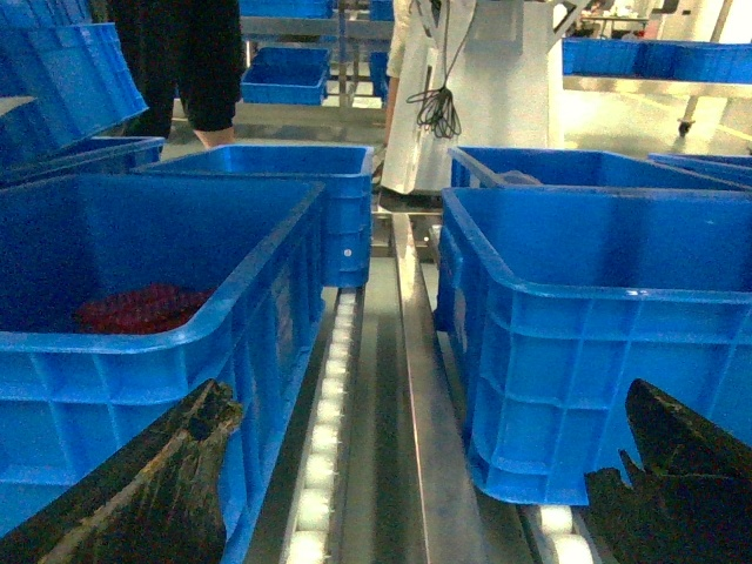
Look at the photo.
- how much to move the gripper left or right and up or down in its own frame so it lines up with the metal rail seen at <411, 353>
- 0.7 in right; 9.5 in down
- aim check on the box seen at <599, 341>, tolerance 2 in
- Nope
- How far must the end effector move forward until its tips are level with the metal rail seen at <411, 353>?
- 12.9 in
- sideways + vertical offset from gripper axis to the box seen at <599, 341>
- 4.6 in right; 3.8 in down
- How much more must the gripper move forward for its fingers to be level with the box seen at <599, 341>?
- 5.9 in
